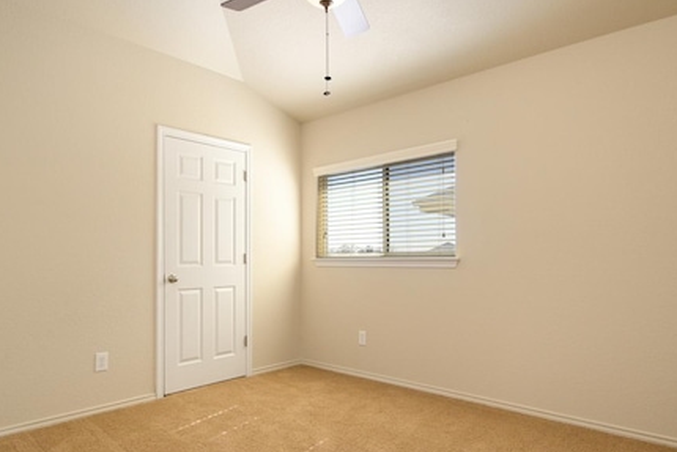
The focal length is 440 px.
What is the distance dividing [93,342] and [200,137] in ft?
5.87

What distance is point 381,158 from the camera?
3.96m

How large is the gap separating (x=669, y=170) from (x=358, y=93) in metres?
2.38

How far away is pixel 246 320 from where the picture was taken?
13.3 feet

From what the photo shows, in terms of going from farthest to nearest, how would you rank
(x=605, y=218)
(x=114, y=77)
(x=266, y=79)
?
(x=266, y=79), (x=114, y=77), (x=605, y=218)

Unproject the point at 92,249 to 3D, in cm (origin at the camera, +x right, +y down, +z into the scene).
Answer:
(-172, 17, 313)

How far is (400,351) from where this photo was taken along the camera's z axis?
3.72 meters

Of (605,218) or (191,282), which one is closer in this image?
(605,218)

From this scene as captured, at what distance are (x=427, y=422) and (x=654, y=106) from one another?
7.79 feet

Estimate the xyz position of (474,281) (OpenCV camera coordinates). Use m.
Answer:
(1.03, 0.42, 3.31)

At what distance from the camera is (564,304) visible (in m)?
2.89

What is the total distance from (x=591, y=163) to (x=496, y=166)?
0.62 m

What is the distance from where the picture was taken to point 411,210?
12.6 ft

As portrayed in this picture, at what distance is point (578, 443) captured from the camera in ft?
8.21

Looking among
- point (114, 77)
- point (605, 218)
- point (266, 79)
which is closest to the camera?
point (605, 218)

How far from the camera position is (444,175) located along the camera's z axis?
3.62 m

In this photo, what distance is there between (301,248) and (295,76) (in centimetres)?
169

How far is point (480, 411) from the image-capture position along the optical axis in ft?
10.0

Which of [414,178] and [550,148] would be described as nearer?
[550,148]

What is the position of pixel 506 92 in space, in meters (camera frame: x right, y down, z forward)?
(1.21, -0.96, 3.26)

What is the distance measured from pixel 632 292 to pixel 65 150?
3.74 metres

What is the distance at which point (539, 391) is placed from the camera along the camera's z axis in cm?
295

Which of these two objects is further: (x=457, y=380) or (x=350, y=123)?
(x=350, y=123)
